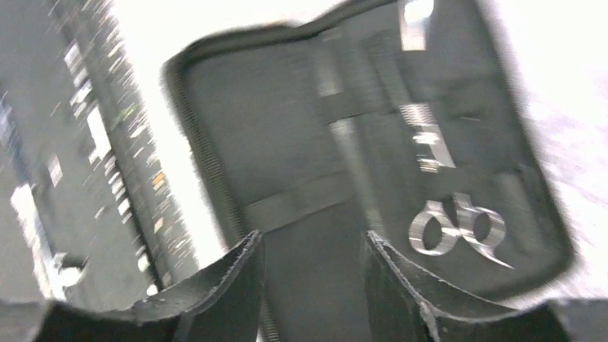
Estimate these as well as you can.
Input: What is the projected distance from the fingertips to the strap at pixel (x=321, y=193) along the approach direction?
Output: 66 millimetres
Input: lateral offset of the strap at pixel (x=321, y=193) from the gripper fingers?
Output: 5 millimetres to the right
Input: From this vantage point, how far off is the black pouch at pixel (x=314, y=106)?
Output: 237 millimetres
